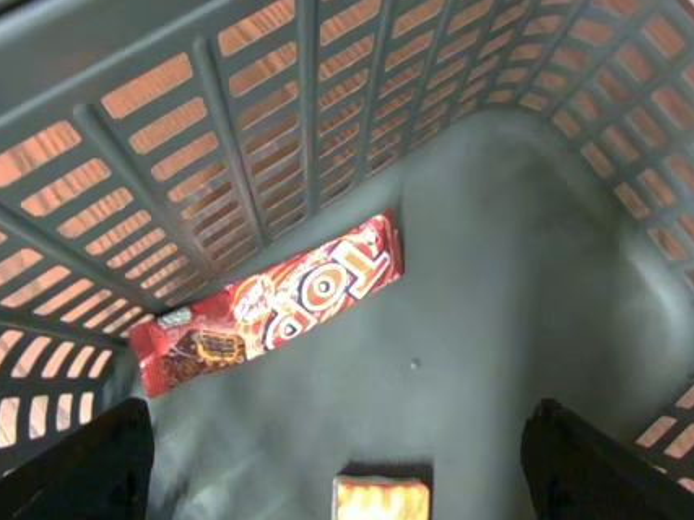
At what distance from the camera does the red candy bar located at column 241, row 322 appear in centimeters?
32.3
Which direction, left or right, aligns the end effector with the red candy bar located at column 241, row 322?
left
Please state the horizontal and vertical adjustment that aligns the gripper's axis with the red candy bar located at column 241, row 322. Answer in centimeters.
left 5.7; down 11.5
